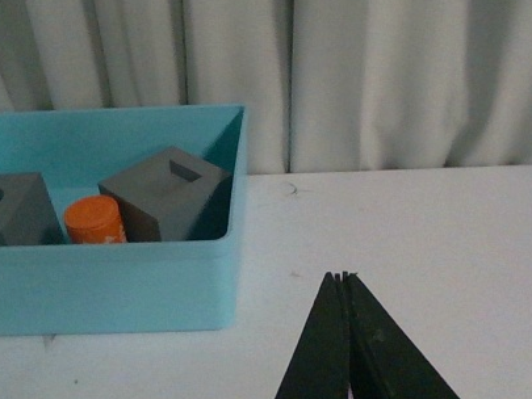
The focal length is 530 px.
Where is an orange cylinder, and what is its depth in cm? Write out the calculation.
Location: (91, 219)
Endpoints: (65, 219), (121, 219)
Apparent span = 121 - 65 = 56 px
Physical span ~ 4.6 cm
Depth = focal length * physical span / apparent span = 530 * 4.6 / 56 = 43.5 cm
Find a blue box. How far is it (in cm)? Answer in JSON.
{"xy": [196, 282], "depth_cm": 39.8}
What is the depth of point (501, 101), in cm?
58.1
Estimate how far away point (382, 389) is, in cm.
7.0
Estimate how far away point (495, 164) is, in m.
0.641
